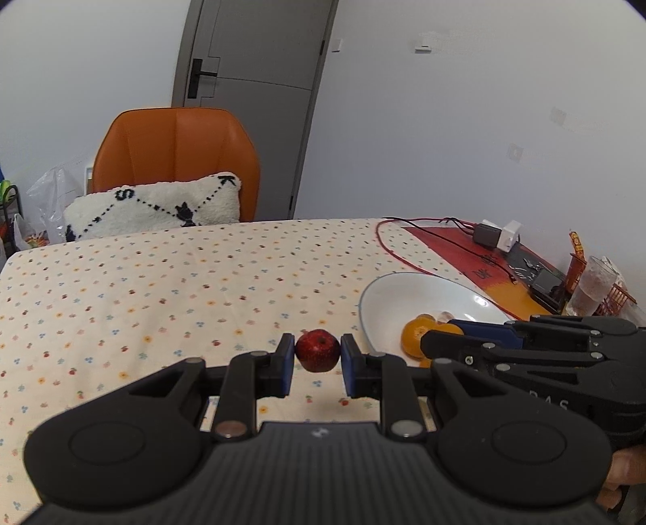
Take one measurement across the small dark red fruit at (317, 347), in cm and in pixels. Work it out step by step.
Physical size ~ 2.2 cm
Edge pixels: (314, 330), (322, 373)
Size in pixels = sqrt((322 - 314)**2 + (373 - 330)**2) = 44 px
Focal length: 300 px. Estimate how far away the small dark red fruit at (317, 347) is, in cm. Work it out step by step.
Depth = focal length * physical size / size in pixels = 300 * 2.2 / 44 = 15.0 cm
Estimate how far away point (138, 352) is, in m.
0.225
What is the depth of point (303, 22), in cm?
138.4
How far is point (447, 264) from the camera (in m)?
0.501
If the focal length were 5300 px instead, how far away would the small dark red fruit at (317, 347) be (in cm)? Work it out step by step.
Depth = focal length * physical size / size in pixels = 5300 * 2.2 / 44 = 265.0 cm
